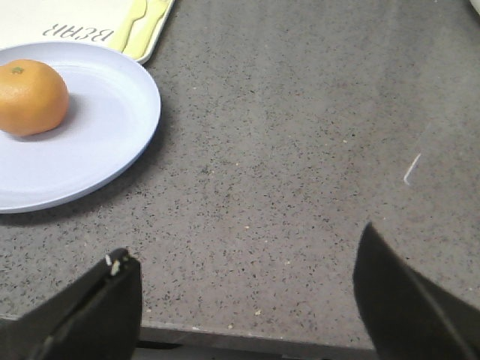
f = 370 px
To make the centring error on the orange at pixel (34, 93) worse, should the camera be rotated left or right?
Answer: right
Sliding the camera sideways to centre the orange at pixel (34, 93), which way should it move, left or right?
Answer: left
Suppose the plate at pixel (50, 168) gets nudged to the right in the picture; would it end up more centred?
Answer: yes
